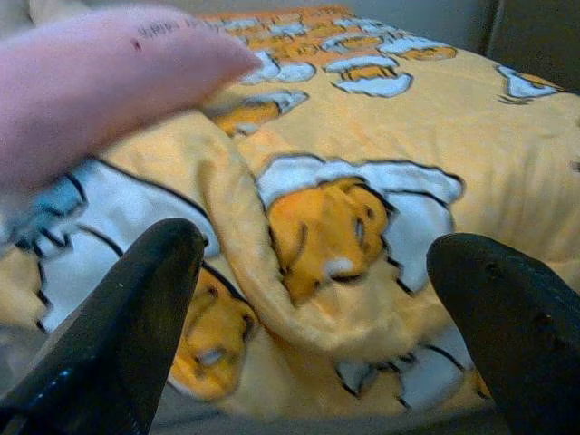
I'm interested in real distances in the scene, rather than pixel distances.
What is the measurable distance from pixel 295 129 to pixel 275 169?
95 mm

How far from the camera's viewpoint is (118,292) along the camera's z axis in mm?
66

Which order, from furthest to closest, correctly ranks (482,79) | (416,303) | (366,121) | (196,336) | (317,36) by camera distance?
1. (317,36)
2. (482,79)
3. (366,121)
4. (416,303)
5. (196,336)

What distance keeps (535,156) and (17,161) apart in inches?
22.13

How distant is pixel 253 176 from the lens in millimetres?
404

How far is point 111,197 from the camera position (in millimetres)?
373

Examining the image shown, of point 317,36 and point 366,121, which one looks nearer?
point 366,121

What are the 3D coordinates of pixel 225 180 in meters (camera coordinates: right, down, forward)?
(-0.066, -0.037, 0.381)

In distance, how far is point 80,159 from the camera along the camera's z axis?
41.1 centimetres

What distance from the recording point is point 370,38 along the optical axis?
0.926 m

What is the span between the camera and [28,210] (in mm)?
378

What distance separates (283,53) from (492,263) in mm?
888

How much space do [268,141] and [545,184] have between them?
32.4cm

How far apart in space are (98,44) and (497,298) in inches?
18.68

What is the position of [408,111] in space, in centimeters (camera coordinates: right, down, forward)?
(16.7, -15.0, 52.2)

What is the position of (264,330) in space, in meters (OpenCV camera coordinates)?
(-0.024, 0.107, 0.355)

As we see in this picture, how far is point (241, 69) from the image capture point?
542mm

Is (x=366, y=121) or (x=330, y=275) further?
(x=366, y=121)

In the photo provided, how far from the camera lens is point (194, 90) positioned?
0.497 m

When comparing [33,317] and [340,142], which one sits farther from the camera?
[340,142]

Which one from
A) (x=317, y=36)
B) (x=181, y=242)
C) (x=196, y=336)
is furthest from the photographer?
(x=317, y=36)

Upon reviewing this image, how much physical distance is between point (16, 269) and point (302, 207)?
283mm

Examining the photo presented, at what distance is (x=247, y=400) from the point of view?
0.353 m
